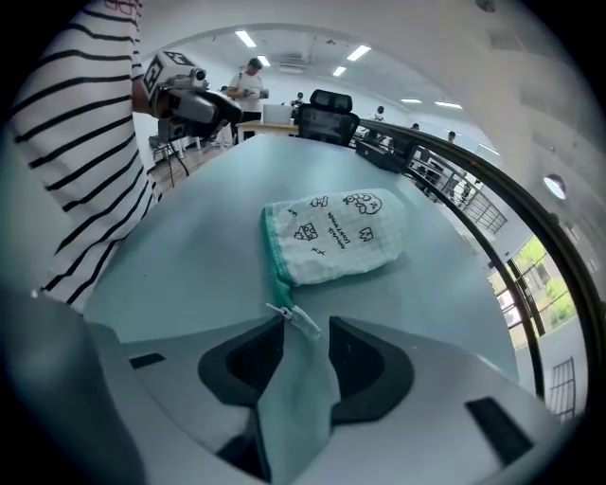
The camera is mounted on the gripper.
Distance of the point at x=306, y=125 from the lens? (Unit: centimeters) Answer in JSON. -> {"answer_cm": 104.1}
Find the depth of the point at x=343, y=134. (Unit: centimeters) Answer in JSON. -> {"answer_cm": 105.3}
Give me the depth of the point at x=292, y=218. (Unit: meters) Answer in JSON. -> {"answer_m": 0.204}
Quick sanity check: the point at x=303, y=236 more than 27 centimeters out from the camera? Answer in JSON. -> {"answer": false}
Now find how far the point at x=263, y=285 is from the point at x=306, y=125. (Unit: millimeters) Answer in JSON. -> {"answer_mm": 1414}
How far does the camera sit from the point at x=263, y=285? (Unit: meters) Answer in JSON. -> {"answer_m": 0.160}
